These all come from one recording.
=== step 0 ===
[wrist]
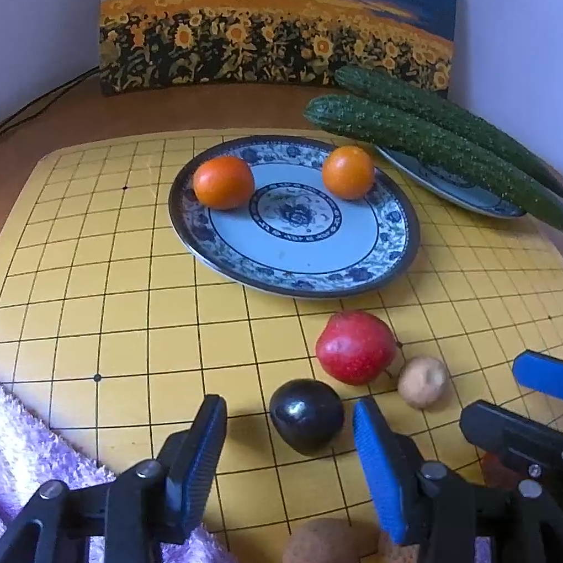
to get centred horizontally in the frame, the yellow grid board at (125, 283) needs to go right.
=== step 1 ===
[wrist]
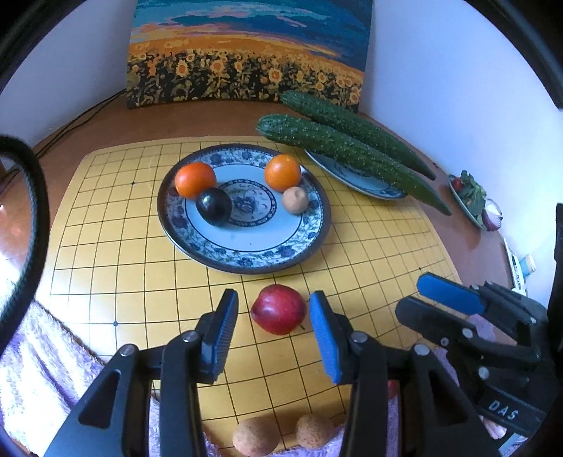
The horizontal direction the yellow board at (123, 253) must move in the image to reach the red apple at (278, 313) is right.
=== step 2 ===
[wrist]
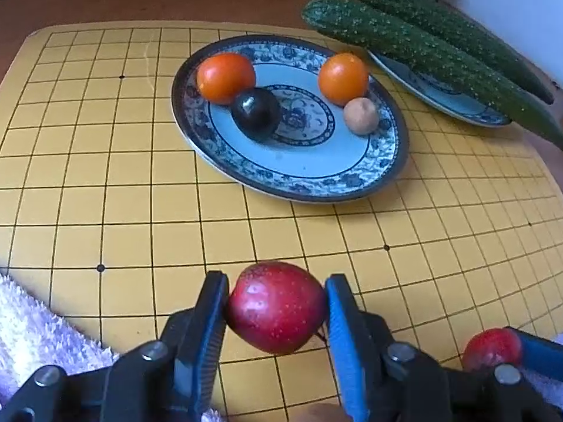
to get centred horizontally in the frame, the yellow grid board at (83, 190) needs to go right.
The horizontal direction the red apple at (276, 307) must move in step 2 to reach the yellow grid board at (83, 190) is left.
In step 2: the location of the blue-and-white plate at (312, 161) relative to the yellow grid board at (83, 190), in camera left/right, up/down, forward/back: 11.6 centimetres right, 1.6 centimetres up and 3.8 centimetres forward
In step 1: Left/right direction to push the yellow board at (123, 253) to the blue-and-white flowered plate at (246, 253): right.
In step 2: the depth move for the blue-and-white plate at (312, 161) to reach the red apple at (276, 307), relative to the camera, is closer
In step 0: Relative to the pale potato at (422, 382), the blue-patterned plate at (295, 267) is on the left in the image.
